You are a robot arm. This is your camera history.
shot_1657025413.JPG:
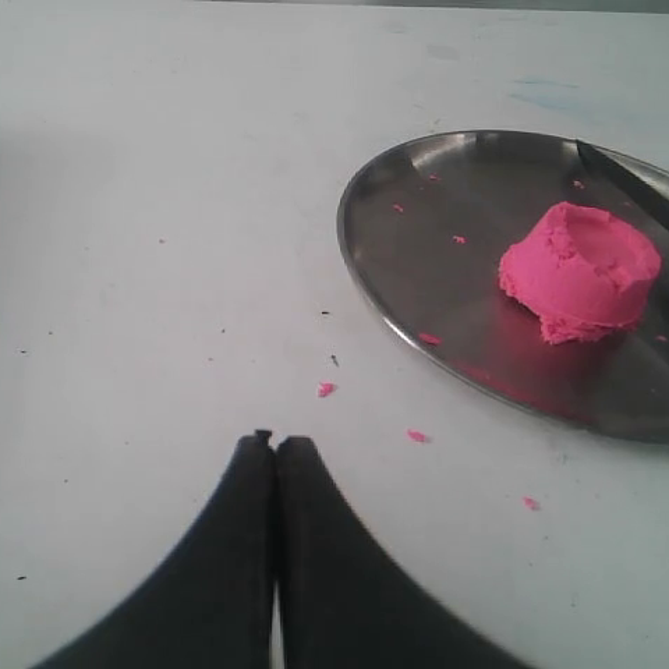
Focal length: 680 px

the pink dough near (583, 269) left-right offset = 0.15m right
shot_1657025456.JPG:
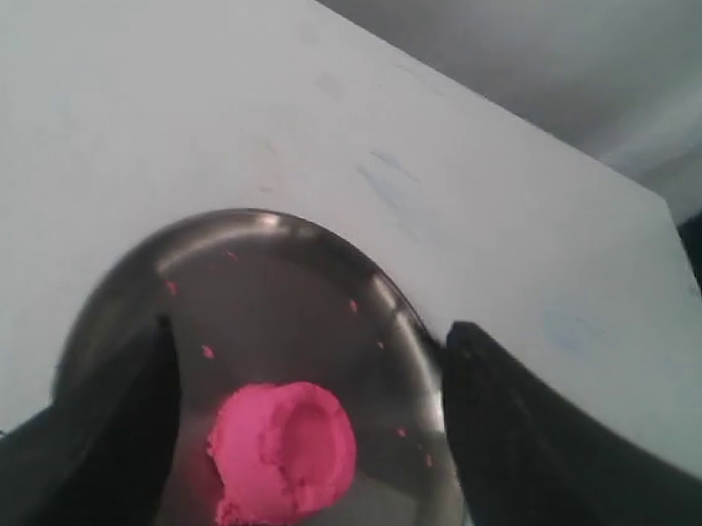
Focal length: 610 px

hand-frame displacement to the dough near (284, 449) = 0.01m left, 0.15m down, 0.14m forward
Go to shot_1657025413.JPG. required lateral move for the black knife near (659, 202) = right
